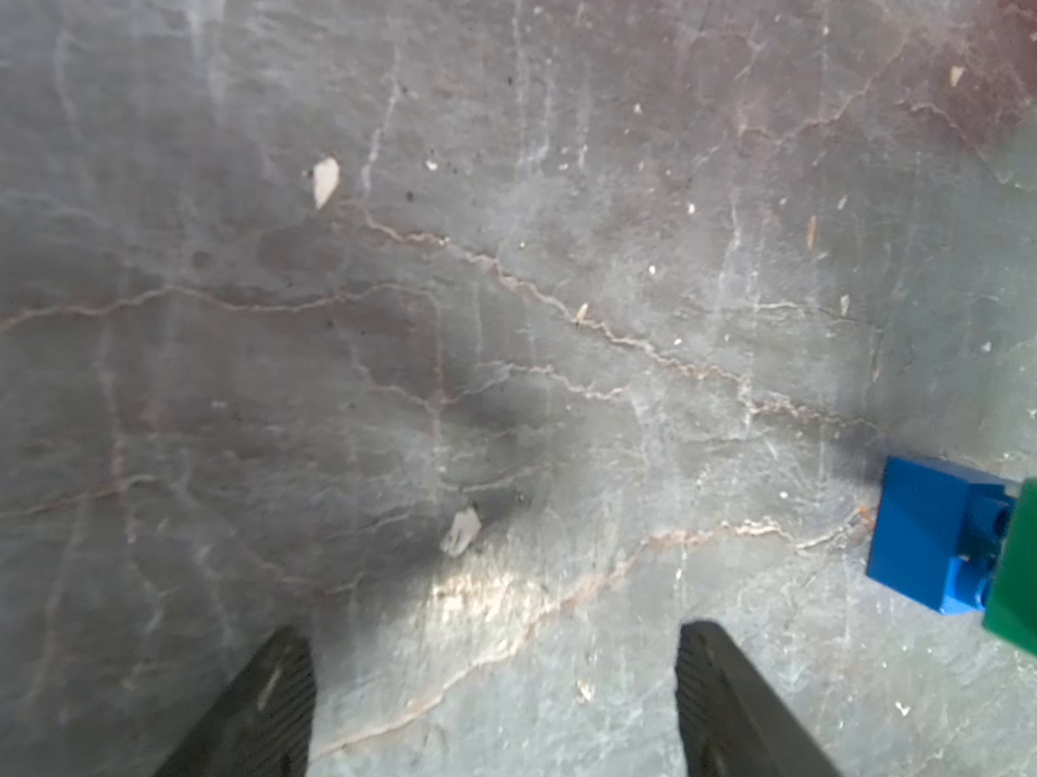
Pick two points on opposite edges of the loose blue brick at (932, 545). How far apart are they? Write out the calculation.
Real span ≈ 3.5 cm
Endpoints: (917, 602), (955, 464)
Apparent span = √((955 - 917)² + (602 - 464)²) = 143 px
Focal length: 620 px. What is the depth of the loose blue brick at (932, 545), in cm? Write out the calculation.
Distance from the camera = focal length · real span / apparent span = 620 · 3.5 / 143 = 15.2 cm
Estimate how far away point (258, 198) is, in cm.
8.7
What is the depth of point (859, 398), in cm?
15.8
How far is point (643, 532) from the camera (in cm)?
12.8
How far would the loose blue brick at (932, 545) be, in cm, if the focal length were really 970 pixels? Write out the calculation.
Distance from the camera = focal length · real span / apparent span = 970 · 3.5 / 143 = 23.7 cm
